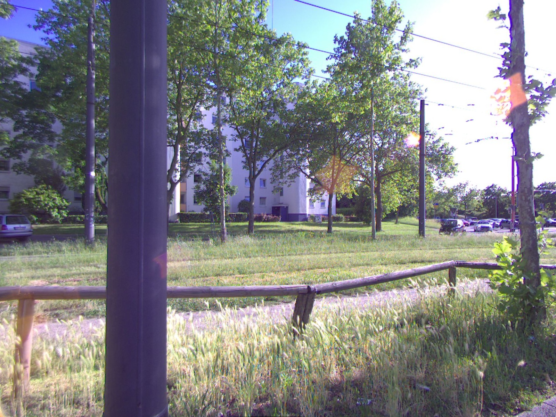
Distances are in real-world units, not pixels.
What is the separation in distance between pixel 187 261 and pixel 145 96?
8021 mm

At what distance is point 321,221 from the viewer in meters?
44.8

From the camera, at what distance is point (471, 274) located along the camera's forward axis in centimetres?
837

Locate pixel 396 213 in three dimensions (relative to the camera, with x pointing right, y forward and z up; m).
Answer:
(23.40, 67.81, -0.94)

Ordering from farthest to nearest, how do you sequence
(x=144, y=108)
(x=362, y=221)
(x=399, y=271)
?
(x=362, y=221), (x=399, y=271), (x=144, y=108)

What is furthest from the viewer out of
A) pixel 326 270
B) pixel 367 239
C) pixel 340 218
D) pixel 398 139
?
pixel 340 218

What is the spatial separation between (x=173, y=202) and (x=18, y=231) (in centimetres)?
2314

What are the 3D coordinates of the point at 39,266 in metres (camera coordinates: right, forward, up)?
(-5.89, 8.33, -1.36)

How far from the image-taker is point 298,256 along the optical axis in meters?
10.0

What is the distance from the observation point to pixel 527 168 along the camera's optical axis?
4.39 m

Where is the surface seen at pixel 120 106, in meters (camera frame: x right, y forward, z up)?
(-0.82, 1.77, 0.51)

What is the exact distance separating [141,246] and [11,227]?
31.3 ft

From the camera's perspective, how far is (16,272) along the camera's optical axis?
7527 mm

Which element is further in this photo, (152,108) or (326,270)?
(326,270)

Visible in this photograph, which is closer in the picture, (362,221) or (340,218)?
(362,221)

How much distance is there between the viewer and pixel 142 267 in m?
7.79

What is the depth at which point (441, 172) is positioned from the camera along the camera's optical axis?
34.9m

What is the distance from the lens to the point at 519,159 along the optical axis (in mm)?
4360

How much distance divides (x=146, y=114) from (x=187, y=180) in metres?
45.7

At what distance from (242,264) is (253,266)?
58cm

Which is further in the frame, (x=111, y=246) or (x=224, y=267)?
(x=111, y=246)

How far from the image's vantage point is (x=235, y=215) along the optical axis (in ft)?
146

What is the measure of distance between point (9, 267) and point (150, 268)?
3.50m
